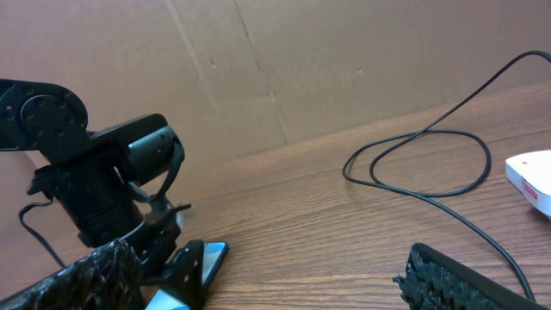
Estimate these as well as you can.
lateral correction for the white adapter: right
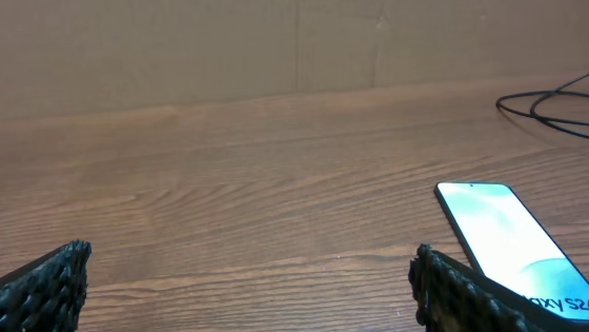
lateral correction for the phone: right
